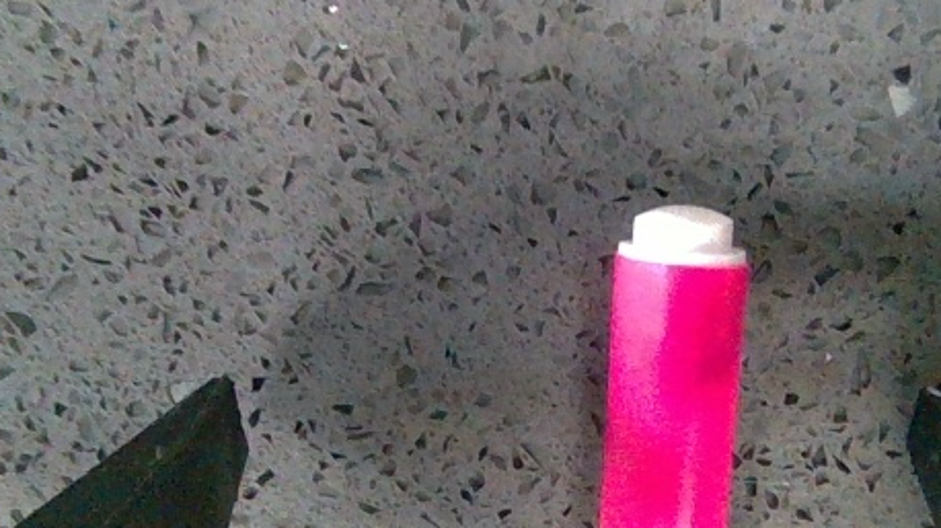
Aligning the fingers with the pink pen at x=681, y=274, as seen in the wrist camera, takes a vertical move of 2.0 centimeters up.
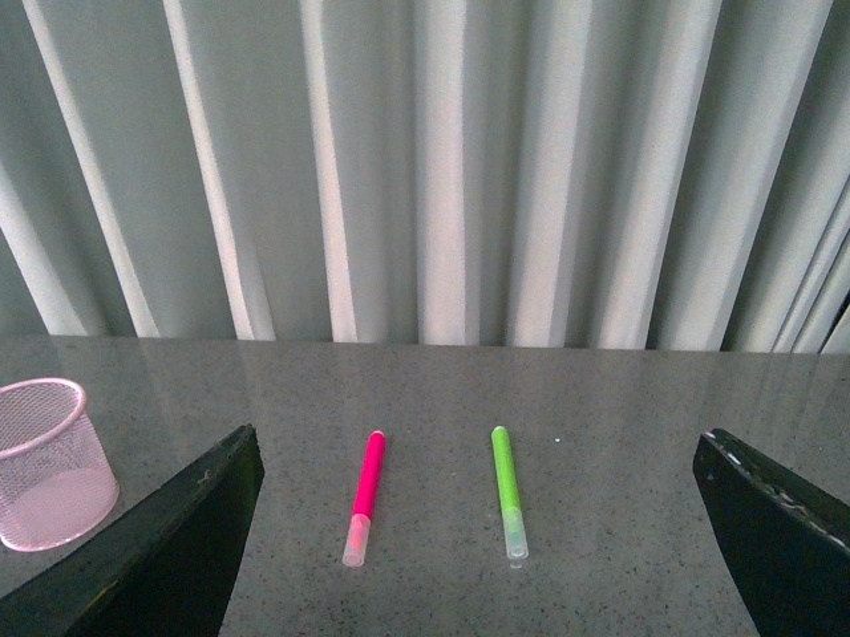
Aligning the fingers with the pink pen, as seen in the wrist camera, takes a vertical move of 26.4 centimeters down.
